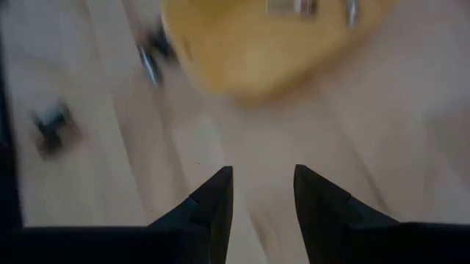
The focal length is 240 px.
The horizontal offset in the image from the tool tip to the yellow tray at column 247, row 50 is 0.2 cm to the left.
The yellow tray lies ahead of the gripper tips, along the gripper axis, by 12.7 cm.
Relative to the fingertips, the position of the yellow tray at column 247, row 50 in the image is higher.
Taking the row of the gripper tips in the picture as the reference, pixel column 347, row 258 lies below it.
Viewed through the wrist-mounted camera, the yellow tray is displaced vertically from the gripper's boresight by 5.0 cm up.
